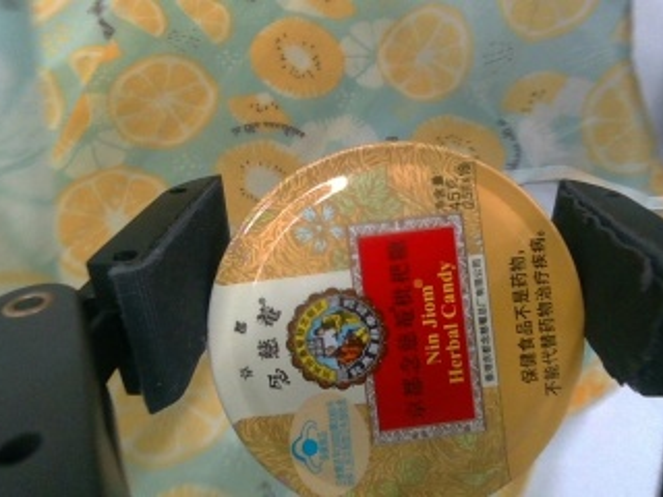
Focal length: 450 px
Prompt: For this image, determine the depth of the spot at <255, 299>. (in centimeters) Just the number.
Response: 7.1

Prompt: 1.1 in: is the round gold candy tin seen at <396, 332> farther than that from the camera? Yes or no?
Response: yes

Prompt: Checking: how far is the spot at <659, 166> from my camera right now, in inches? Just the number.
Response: 8.1

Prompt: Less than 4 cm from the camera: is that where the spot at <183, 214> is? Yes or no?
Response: no

